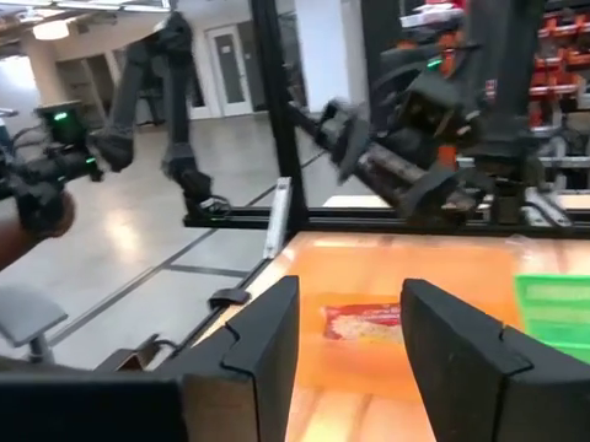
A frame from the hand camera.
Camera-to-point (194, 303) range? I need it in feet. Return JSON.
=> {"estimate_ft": 7.1}
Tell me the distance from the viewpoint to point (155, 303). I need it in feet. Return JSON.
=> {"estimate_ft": 7.3}
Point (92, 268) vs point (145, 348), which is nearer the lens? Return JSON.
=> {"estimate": "point (145, 348)"}
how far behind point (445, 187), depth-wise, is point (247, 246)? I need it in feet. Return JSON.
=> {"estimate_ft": 7.8}
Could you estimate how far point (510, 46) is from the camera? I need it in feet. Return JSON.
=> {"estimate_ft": 1.7}
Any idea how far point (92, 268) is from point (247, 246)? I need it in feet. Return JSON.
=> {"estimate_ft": 3.6}
